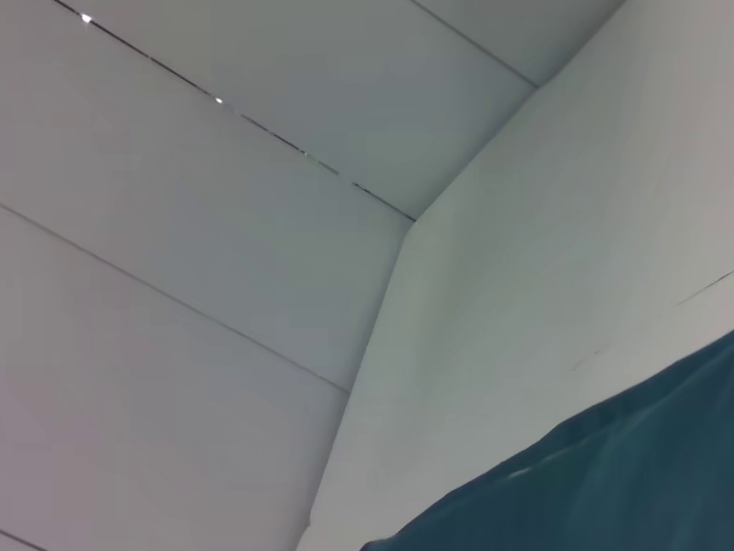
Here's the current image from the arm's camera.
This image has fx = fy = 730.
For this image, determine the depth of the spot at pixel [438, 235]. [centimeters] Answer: Maybe 120.0 cm.
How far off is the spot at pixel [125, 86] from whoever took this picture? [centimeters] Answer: The spot at pixel [125, 86] sits about 129.9 cm away.
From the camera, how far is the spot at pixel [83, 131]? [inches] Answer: Around 47.9 in.
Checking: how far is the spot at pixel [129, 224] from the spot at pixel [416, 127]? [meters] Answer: Roughly 0.505 m.
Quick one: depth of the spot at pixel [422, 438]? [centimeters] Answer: Roughly 79.4 cm.
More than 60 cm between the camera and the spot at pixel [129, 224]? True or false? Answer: True.
